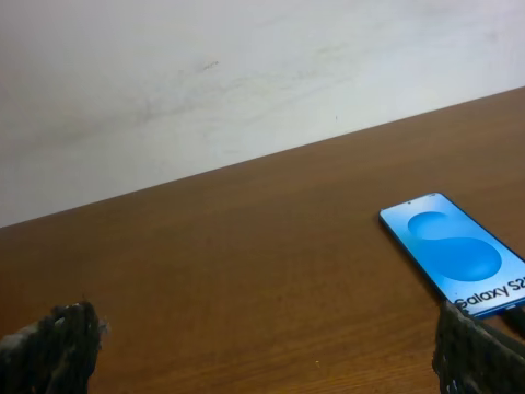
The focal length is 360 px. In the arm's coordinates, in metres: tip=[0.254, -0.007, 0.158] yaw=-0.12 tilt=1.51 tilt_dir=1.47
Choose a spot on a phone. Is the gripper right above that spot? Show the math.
Phone: pixel (483, 278)
Where the gripper would land: below the picture
Gap right in the picture ≈ 0.132 m
Gap up in the picture ≈ 0.151 m
Picture right, in the arm's axes = (cos(yaw), sin(yaw)) = (cos(-0.12), sin(-0.12)) = (0.993, -0.120)
Picture up, in the arm's axes = (-sin(yaw), cos(yaw)) = (0.120, 0.993)
Move = gap right × picture right + gap up × picture up = 0.132 × (0.993, -0.120) + 0.151 × (0.120, 0.993) = (0.149, 0.134) m
Goal = tip + move = (0.254, -0.007) + (0.149, 0.134) = (0.403, 0.127) m
Distance to move = √(0.149² + 0.134²) = 0.200 m
Lined up (within 0.02 m)? 0.200 ≥ 0.02, so no
